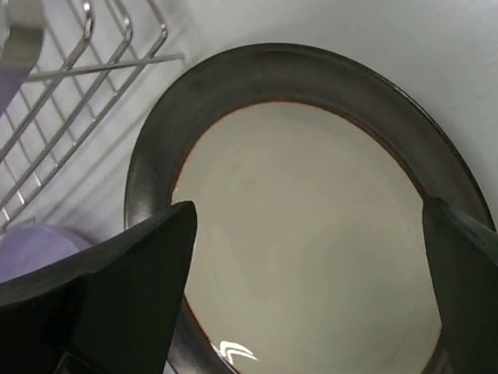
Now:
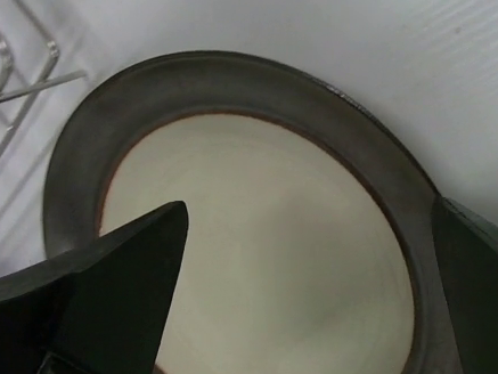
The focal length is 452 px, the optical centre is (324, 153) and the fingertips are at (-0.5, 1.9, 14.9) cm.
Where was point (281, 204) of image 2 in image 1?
[336, 193]
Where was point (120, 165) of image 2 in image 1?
[199, 139]
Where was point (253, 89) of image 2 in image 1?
[328, 83]
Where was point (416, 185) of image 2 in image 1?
[462, 188]
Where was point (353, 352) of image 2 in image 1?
[381, 347]
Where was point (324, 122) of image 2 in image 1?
[387, 120]
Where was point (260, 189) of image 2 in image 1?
[318, 177]
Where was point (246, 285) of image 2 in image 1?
[289, 263]
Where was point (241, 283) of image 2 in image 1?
[285, 260]
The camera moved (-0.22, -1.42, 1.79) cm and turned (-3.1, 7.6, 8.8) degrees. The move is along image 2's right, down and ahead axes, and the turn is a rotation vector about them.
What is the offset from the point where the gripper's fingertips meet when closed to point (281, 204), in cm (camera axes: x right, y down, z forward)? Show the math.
Same point in image 1: (336, 193)
Lens distortion: small
Without the rotation = (336, 193) rotated by (3.1, -7.6, -8.8) degrees = (280, 171)
Parallax in y = 171 - 204 = -33 px
Pixels from centre = 171 - 153 = 18 px
Depth = (focal length * move down - pixels from centre * move ahead) / parallax = (452 * (-1.42) - 18 * 1.79) / (-33) = (-641.84 - 32.22) / (-33) = -674.06 / (-33) = 20.4 cm
Right of the camera = (x - centre x) * depth / focal length = (281 - 324) * 20.4 / 452 = -1.9 cm
Down from the camera = (y - centre y) * depth / focal length = (204 - 153) * 20.4 / 452 = 2.3 cm
Offset = (right, down, depth) - fingertips = (-1.9, 2.3, 20.4) - (-0.5, 1.9, 14.9) = (-1.4, 0.4, 5.5) cm
Would closing now pinch that exact spot? no
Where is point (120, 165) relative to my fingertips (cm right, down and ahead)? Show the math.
Same point in image 1: (199, 139)
Lens distortion: small
Without the rotation = (199, 139) rotated by (3.1, -7.6, -8.8) degrees = (129, 138)
Parallax in y = 138 - 165 = -27 px
Pixels from centre = 138 - 153 = -15 px
Depth = (focal length * move down - pixels from centre * move ahead) / parallax = (452 * (-1.42) - (-15) * 1.79) / (-27) = (-641.84 - (-26.85)) / (-27) = -614.99 / (-27) = 22.8 cm
Right of the camera = (x - centre x) * depth / focal length = (120 - 324) * 22.8 / 452 = -10.3 cm
Down from the camera = (y - centre y) * depth / focal length = (165 - 153) * 22.8 / 452 = 0.6 cm
Offset = (right, down, depth) - fingertips = (-10.3, 0.6, 22.8) - (-0.5, 1.9, 14.9) = (-9.8, -1.3, 7.9) cm
Would closing now pinch that exact spot? no
